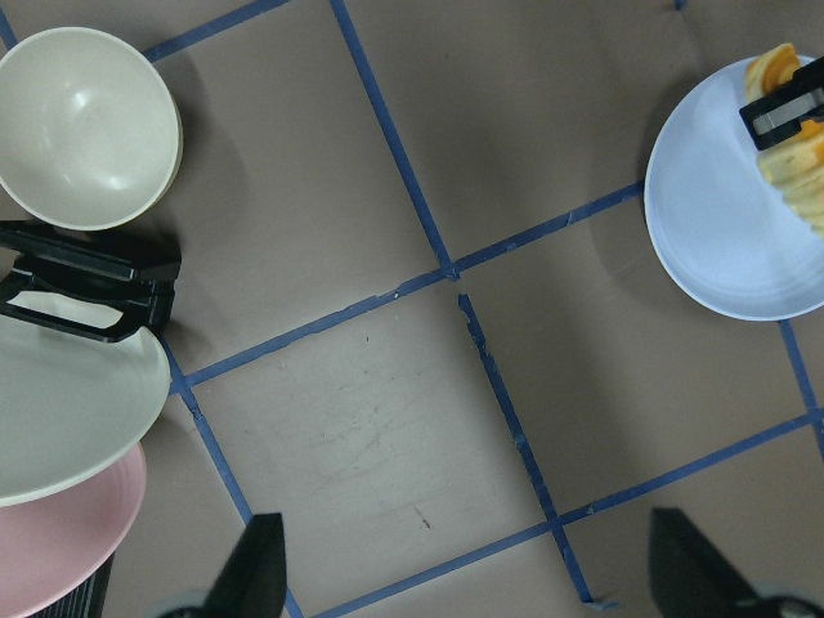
How far apart are the jaw tips and the plate at (x=730, y=243)? Use a full sentence. -> The plate at (x=730, y=243) lies roughly 42.0 centimeters from the fingertips.
